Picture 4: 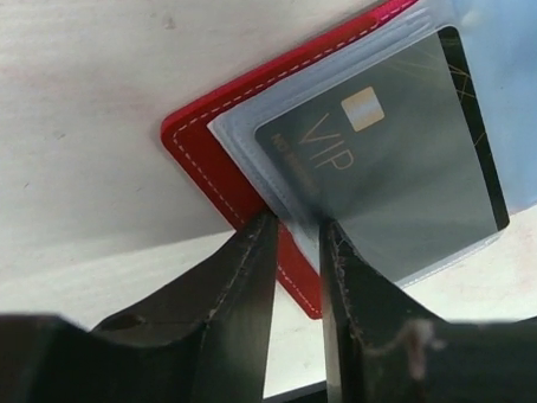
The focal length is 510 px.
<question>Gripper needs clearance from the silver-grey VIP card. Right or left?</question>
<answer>Left</answer>
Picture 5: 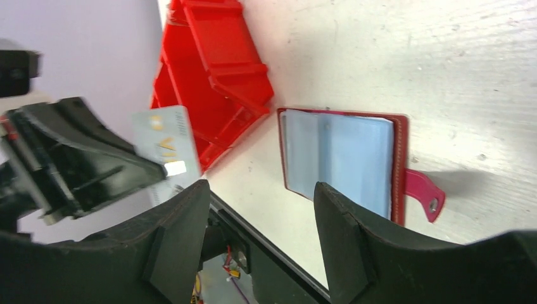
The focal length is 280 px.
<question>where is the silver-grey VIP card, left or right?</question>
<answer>Left</answer>
